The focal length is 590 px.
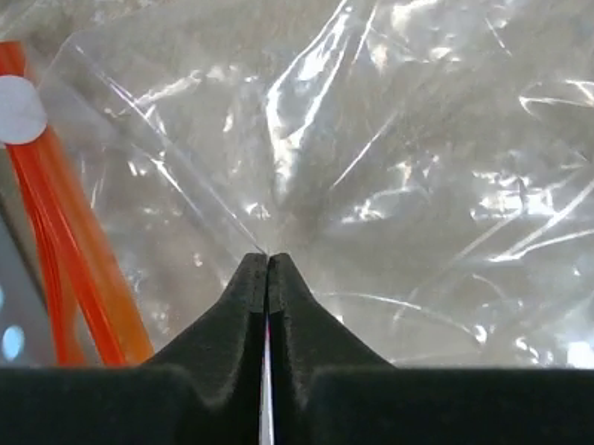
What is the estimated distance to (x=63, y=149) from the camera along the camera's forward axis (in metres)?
0.143

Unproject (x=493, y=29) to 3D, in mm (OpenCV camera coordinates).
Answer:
(45, -44, 134)

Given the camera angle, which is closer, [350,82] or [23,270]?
[350,82]

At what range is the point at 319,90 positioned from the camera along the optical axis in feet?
0.473

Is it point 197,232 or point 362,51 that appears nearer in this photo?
point 362,51

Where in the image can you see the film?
(486, 137)

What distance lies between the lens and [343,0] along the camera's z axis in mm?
134

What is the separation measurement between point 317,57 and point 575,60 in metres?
0.059

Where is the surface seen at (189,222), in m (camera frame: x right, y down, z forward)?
(-0.030, 0.000, 0.164)

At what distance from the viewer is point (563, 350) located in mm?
172

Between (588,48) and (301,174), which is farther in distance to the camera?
(301,174)

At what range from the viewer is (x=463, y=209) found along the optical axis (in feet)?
0.508

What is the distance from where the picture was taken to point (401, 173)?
0.499 feet

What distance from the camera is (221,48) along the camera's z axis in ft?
0.465

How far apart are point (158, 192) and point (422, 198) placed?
0.071m

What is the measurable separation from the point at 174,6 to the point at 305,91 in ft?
0.124

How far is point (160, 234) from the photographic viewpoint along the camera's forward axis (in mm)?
167
